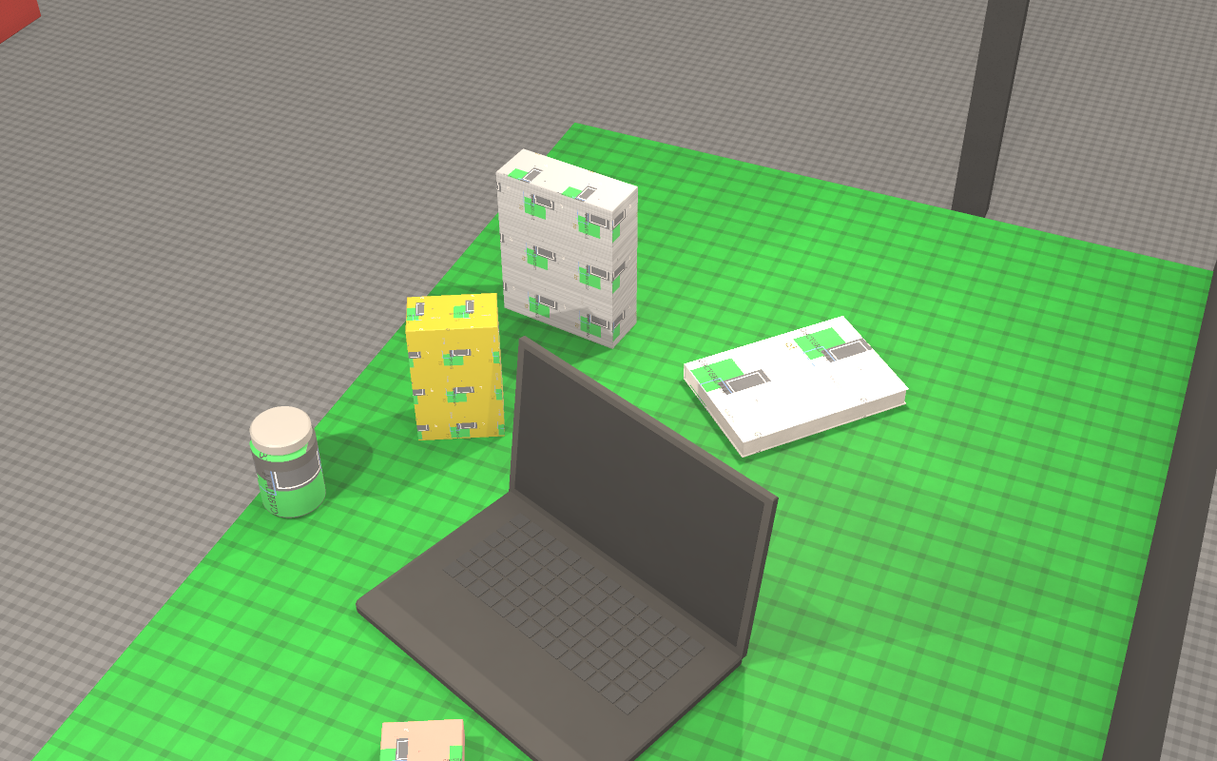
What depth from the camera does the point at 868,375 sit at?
5.820 ft

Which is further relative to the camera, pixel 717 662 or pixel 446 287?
pixel 446 287

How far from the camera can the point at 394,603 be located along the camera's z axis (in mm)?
1532

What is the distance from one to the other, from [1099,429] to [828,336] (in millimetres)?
331

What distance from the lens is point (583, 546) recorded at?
5.214 ft

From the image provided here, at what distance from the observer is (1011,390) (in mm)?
1789

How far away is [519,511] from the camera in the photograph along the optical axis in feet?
5.34

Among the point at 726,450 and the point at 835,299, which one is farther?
the point at 835,299

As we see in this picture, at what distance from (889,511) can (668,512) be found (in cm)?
30.1

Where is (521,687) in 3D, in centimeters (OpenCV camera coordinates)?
(-8.4, 29.5, 145.3)

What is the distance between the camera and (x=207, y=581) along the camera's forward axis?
5.153 ft

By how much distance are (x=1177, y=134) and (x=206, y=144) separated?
2393 millimetres

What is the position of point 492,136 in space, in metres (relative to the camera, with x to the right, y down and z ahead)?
(-0.288, -0.603, 3.735)

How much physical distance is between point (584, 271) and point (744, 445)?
0.29m

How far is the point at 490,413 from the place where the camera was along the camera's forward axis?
1707mm

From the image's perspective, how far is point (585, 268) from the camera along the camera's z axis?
5.872 feet

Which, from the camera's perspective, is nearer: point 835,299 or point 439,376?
point 439,376

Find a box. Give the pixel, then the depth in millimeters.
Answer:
[455, 365], 1657 millimeters
